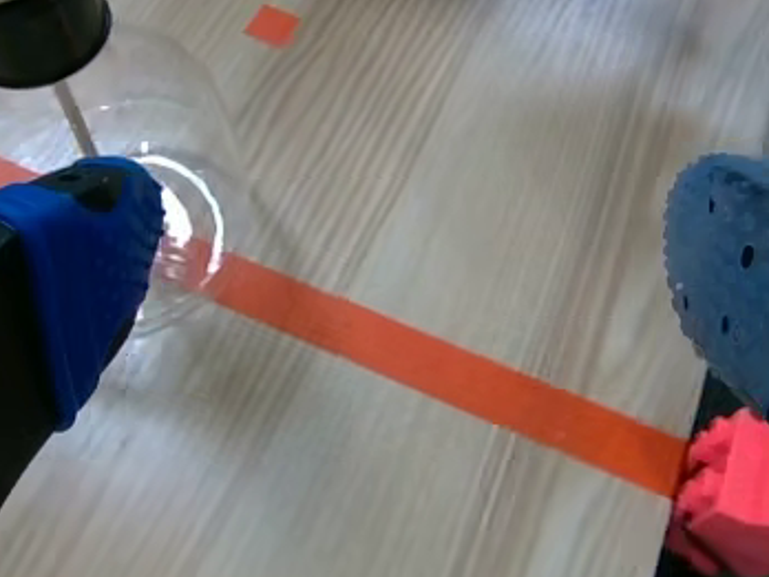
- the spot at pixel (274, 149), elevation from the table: 0cm
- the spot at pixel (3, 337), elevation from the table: 20cm
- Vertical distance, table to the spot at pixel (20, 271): 20cm
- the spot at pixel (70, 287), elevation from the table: 19cm
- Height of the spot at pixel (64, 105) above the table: 10cm
